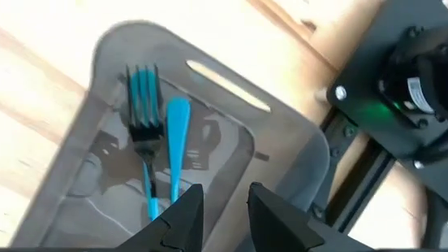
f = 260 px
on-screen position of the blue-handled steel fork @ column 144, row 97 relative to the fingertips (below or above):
Above
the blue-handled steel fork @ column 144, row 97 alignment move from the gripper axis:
Left: 5 centimetres and up: 2 centimetres
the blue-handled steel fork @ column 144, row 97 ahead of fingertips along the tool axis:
9 centimetres
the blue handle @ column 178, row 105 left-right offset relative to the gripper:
Left: 3 centimetres
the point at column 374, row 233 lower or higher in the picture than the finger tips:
Lower
